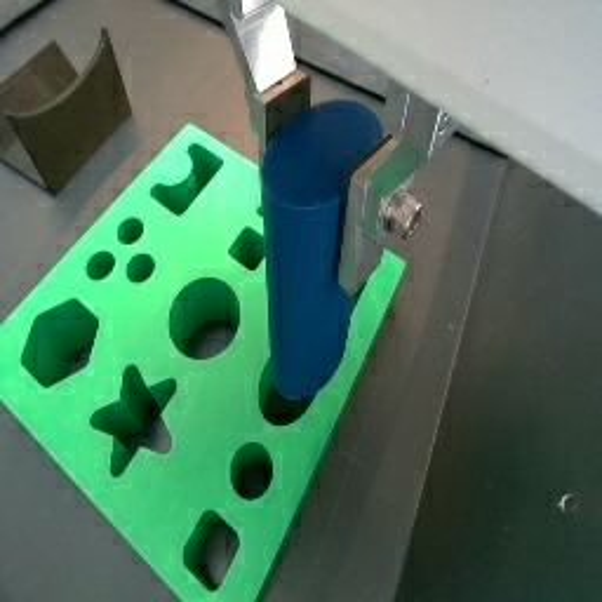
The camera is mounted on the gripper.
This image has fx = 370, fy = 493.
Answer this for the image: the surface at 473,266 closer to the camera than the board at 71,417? nope
